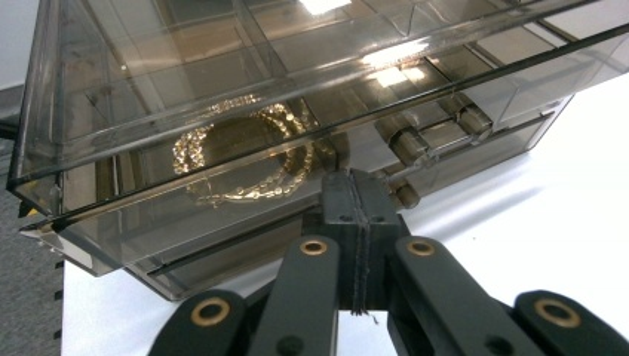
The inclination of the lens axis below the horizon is 54°.
